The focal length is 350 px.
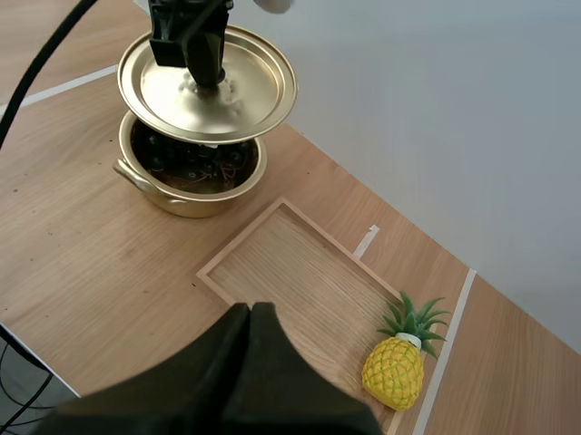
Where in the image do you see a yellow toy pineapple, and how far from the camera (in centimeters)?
(398,364), 35.0 centimeters

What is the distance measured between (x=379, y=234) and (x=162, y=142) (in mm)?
322

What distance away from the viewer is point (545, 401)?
1.523 feet

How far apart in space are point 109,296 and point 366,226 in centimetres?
34.7

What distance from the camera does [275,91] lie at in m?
0.372

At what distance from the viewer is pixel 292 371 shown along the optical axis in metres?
0.070

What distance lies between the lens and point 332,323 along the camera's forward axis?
0.412 m

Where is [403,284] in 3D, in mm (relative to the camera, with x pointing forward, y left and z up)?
(489, -154, -88)

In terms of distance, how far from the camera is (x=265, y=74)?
0.379m

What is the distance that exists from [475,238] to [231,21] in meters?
0.488

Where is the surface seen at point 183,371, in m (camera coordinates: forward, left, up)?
(0.066, 0.021, -0.029)

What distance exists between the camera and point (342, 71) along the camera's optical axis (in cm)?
47.6

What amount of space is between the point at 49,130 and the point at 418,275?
520 mm

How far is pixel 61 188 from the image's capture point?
0.393 m

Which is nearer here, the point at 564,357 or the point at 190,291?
the point at 190,291

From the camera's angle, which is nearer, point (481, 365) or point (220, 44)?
point (220, 44)

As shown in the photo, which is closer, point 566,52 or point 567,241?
point 566,52

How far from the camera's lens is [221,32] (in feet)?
0.865

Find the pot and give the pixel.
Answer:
(192,188)
